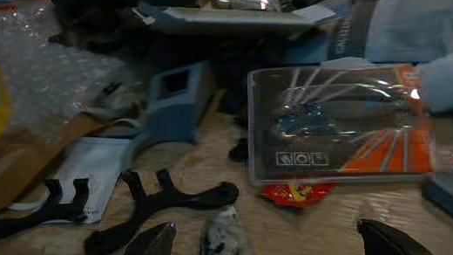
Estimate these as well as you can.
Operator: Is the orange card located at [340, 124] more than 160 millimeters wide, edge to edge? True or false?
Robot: False.
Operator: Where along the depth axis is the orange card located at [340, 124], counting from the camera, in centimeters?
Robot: Close to 24.1 centimeters.
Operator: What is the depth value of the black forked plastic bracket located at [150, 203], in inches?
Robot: The black forked plastic bracket located at [150, 203] sits about 8.4 inches away.
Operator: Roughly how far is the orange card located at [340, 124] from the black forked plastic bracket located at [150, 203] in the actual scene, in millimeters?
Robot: Around 135 millimeters.
